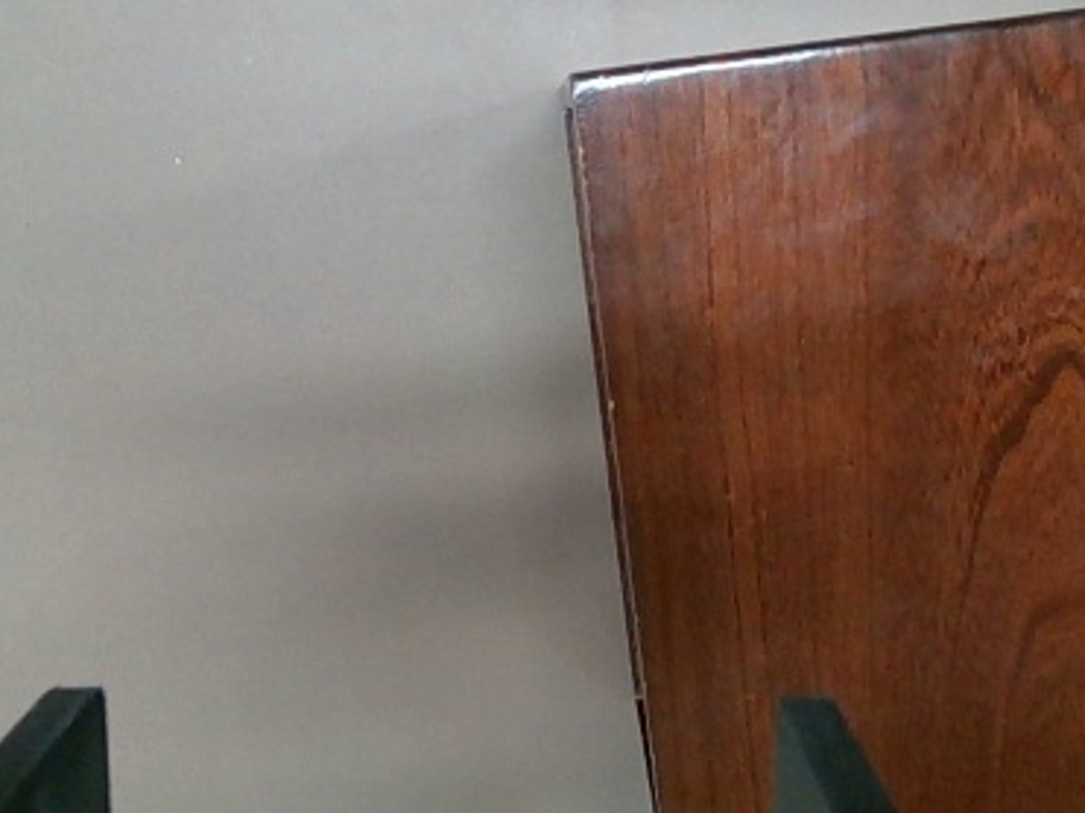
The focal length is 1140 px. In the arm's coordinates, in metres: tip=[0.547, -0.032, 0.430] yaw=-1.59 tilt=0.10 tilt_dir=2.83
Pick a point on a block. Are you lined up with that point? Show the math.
Block: pixel (969, 311)
Going straight down, the gripper lands at: (518, 263)
Offset right in the picture ≈ 0.159 m
Offset up in the picture ≈ 0.012 m, after correcting for the viewing angle (in raw pixels, the point is below the landing spot)
Picture right, in the arm's axes = (cos(yaw), sin(yaw)) = (cos(-1.59), sin(-1.59)) = (-0.019, -1.000)
Picture up, in the arm's axes = (-sin(yaw), cos(yaw)) = (1.000, -0.019)
Move = offset right × picture right + offset up × picture up = 0.159 × (-0.019, -1.000) + 0.012 × (1.000, -0.019) = (0.009, -0.159) m
New position = tip + move = (0.547, -0.032) + (0.009, -0.159) = (0.556, -0.191) m
Length of the move = √(0.009² + (-0.159)²) = 0.159 m
Lined up (within 0.02 m)? 0.159 ≥ 0.02, so no
